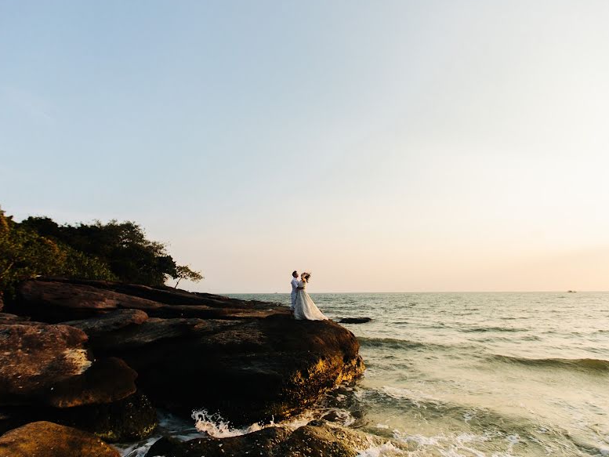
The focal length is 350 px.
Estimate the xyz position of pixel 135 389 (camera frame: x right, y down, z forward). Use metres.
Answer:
(-4.35, 4.20, 9.36)

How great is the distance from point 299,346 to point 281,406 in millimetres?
2125

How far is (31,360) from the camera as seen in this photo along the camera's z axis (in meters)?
8.43

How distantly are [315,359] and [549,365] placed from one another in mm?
14534

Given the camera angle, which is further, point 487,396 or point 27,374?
point 487,396

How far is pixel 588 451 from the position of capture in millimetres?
8558

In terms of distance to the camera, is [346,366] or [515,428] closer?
[515,428]

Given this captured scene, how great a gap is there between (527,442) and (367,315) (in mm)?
43572

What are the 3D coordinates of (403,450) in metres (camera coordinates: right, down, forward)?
(2.35, 5.24, 8.18)

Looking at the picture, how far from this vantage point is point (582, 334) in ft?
95.6

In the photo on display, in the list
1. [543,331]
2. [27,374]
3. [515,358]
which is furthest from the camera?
[543,331]

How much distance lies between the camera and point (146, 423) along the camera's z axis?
8.99m

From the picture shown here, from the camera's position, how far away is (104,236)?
184 ft

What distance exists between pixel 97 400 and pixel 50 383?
3.42 feet

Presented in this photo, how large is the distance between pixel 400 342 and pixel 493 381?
9.81m

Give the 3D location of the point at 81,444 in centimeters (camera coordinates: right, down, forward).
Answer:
(-413, 404, 676)

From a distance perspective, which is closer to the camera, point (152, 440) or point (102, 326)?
point (152, 440)

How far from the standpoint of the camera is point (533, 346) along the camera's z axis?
23.5 meters

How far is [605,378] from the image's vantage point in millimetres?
15932

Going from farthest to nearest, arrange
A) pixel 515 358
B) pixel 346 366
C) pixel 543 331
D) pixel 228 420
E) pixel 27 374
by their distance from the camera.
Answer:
pixel 543 331, pixel 515 358, pixel 346 366, pixel 228 420, pixel 27 374

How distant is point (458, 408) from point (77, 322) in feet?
43.5

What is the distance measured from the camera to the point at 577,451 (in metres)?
8.53

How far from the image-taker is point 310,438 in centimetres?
705
